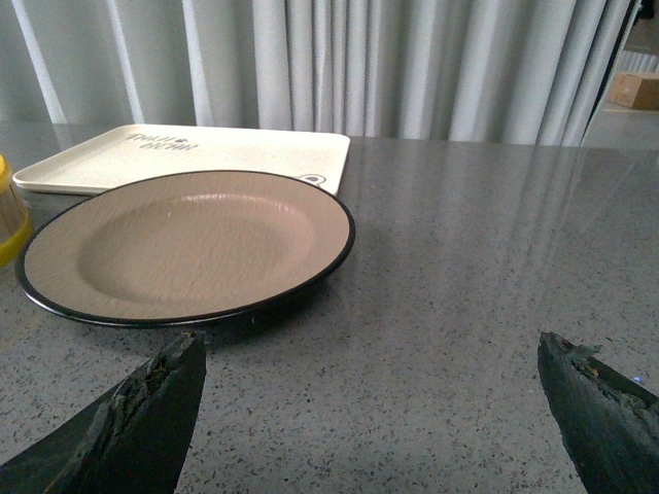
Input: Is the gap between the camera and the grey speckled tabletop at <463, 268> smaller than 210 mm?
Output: no
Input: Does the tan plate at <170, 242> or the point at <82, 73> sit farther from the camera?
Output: the point at <82, 73>
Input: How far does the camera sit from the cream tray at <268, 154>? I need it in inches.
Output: 23.5 in
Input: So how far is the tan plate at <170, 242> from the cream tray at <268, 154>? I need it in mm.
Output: 300 mm
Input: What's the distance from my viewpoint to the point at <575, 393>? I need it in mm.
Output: 86 mm
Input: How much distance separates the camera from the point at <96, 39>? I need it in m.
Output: 0.695 m
